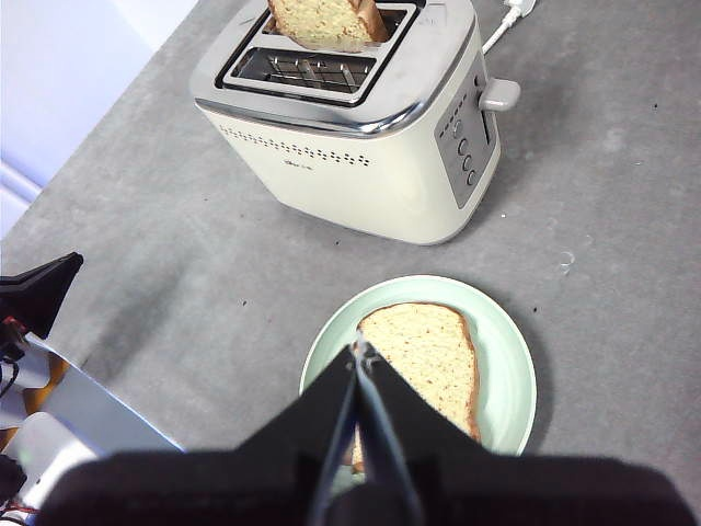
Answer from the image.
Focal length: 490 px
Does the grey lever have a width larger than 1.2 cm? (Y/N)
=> Y
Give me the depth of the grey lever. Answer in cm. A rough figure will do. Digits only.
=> 39
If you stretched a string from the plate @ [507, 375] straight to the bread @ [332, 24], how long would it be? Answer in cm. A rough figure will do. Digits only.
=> 33
